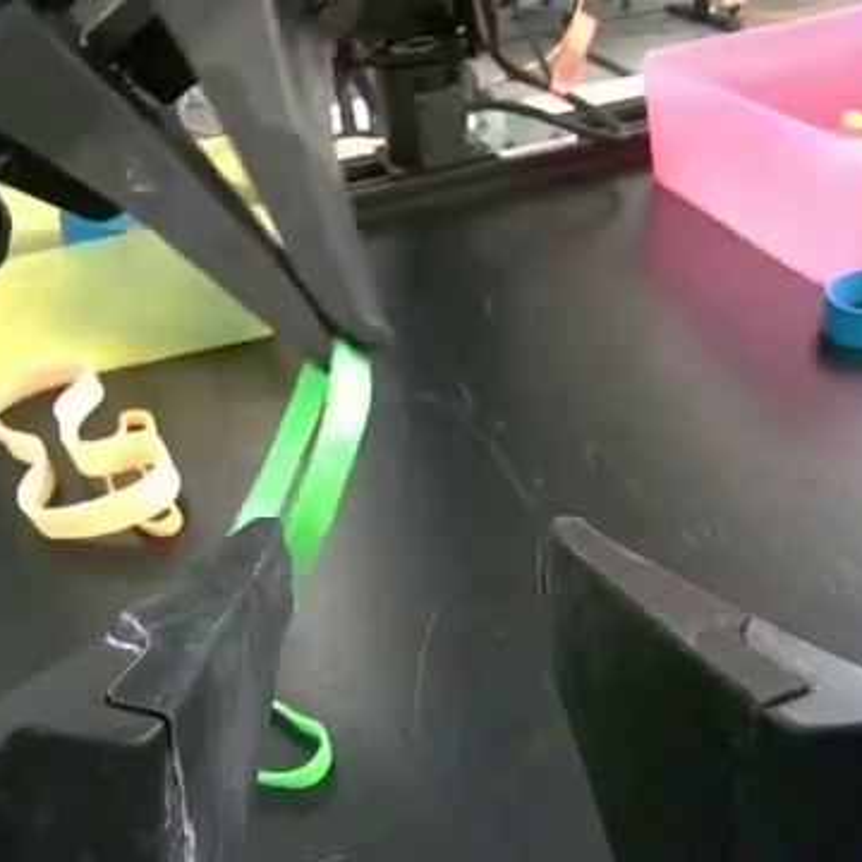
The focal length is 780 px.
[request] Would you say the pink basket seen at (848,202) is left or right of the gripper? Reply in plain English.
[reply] The lateral correction needed for the pink basket is to the right.
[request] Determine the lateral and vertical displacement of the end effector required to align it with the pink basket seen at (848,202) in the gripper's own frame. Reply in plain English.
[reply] In the gripper's frame, pointing the fingers straight at the pink basket seen at (848,202) calls for a shift of 18.2 cm right and 3.1 cm up.
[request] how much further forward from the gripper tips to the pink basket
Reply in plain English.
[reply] To be level with the pink basket, the gripper must still advance 21.6 cm.
